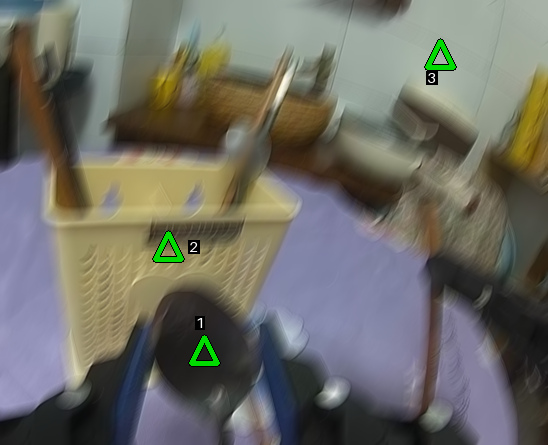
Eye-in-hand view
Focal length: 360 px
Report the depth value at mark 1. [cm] 10.8
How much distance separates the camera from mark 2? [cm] 17.7
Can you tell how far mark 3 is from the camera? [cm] 112.5
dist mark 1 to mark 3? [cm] 139.2
